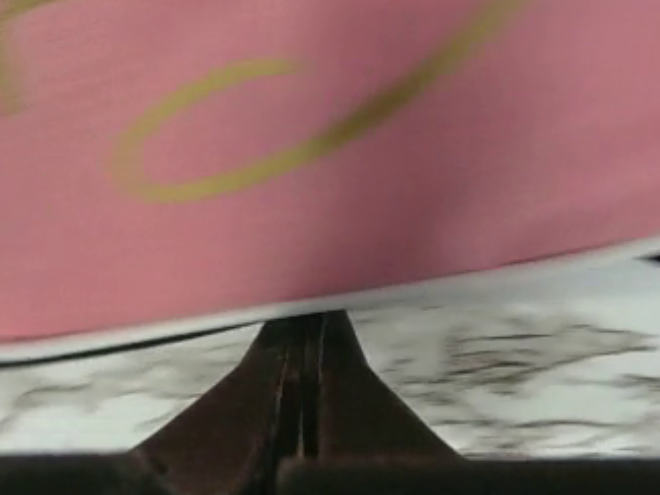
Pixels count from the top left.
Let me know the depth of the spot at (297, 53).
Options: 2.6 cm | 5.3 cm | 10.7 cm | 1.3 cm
10.7 cm
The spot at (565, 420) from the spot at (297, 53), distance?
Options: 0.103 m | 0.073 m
0.103 m
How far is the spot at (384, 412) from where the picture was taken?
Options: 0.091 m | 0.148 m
0.091 m
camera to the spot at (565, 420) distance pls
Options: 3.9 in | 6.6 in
6.6 in
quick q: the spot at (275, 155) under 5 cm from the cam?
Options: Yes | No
No
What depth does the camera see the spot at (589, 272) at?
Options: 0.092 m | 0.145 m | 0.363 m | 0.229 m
0.145 m
